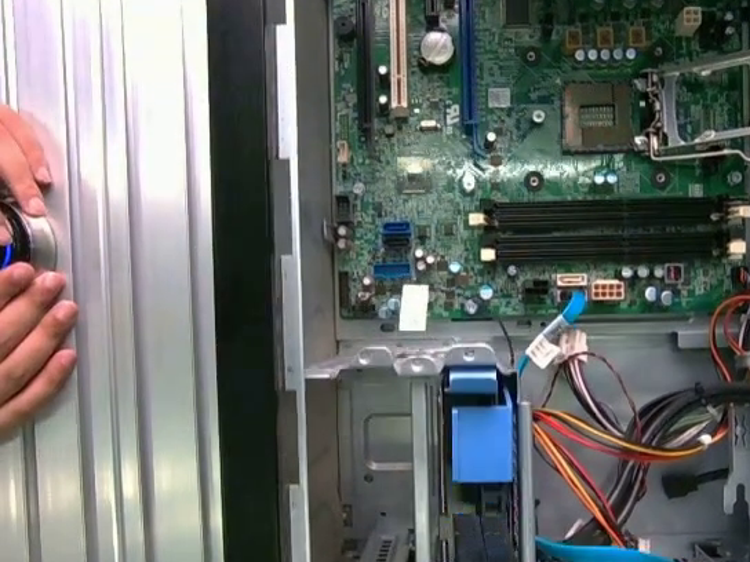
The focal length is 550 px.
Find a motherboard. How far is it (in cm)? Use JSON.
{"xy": [506, 181], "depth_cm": 32.3}
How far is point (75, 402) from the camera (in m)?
0.356
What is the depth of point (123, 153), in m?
0.351
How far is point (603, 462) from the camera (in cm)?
33.6
